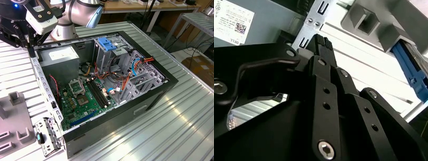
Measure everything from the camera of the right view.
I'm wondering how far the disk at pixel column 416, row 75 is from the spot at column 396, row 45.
8.1 cm

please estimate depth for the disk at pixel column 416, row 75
27.9 cm

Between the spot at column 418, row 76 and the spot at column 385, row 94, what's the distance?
19.7 cm

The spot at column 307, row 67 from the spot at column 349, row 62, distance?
30.4 cm

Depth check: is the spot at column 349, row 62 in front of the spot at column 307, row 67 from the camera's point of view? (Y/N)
N

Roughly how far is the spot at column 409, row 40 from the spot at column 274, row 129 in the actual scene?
31.6 cm

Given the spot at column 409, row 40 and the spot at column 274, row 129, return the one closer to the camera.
The spot at column 274, row 129

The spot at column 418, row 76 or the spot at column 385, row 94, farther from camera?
The spot at column 385, row 94

